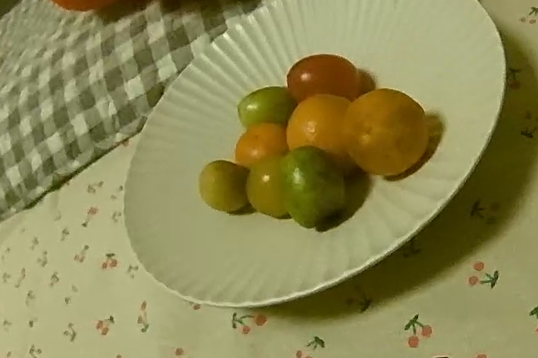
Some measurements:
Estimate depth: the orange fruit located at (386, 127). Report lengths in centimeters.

About 20.6 centimeters

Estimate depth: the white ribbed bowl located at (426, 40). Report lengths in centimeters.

About 25.0 centimeters

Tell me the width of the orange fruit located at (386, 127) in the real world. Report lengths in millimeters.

About 35 millimeters

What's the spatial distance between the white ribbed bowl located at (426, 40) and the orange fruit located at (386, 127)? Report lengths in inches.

About 3.1 inches

